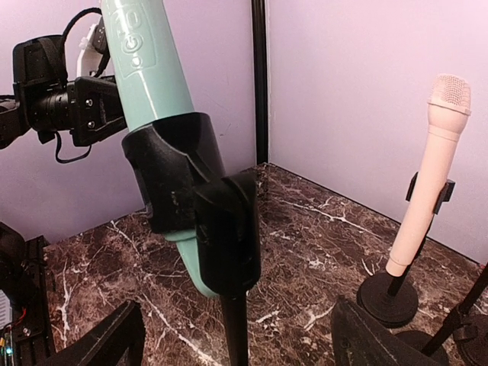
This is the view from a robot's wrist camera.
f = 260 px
Give the straight-line distance between the mic and the tool tip. Measure in cm. Just the number. -> 24.9
